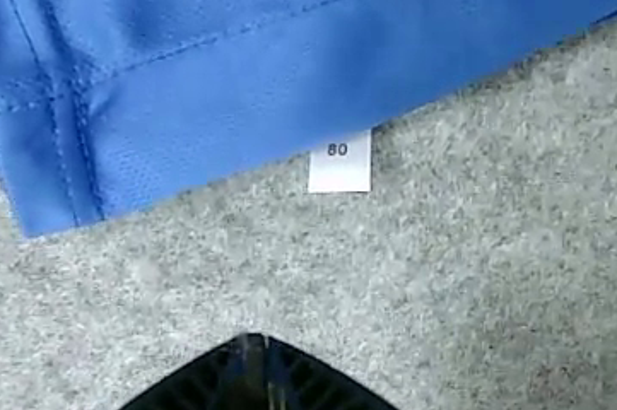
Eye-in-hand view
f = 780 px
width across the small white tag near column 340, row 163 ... 0.014 metres
